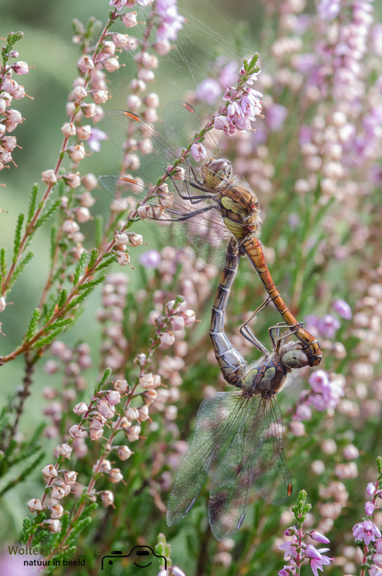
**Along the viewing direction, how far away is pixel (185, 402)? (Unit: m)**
0.203m

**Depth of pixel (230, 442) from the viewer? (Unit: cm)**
16.4cm

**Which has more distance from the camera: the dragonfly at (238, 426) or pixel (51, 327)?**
the dragonfly at (238, 426)

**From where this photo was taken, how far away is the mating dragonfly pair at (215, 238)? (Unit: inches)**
6.4in

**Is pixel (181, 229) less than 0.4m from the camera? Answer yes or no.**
yes

